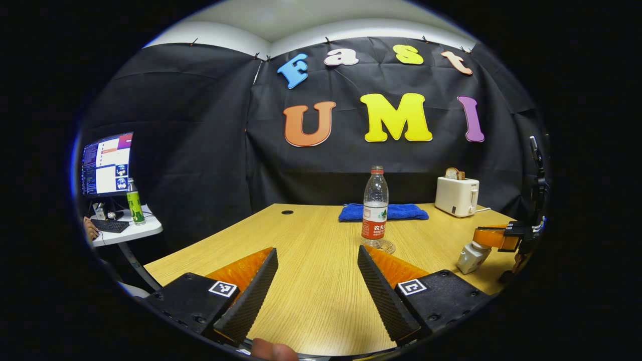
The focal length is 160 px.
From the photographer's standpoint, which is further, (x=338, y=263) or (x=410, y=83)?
(x=410, y=83)

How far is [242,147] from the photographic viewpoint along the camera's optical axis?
820 mm

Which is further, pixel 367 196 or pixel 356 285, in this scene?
pixel 367 196

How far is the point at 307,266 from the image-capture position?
27.6 cm

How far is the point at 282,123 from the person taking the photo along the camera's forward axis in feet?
2.611

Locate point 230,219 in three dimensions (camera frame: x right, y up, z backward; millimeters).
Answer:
(-486, -219, -747)

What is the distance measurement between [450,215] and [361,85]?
78.5 centimetres

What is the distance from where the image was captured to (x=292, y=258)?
0.991ft

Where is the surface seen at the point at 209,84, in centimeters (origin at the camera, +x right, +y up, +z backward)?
(-64.8, 65.8, -57.9)

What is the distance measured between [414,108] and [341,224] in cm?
68.6

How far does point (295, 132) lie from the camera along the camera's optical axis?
0.776 metres

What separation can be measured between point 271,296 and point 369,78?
0.991 meters

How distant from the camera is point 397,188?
666 millimetres

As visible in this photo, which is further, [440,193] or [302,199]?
[302,199]

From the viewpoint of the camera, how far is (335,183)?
0.745 meters

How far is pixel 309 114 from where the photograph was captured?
29.48 inches

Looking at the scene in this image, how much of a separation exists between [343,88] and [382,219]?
0.731 meters
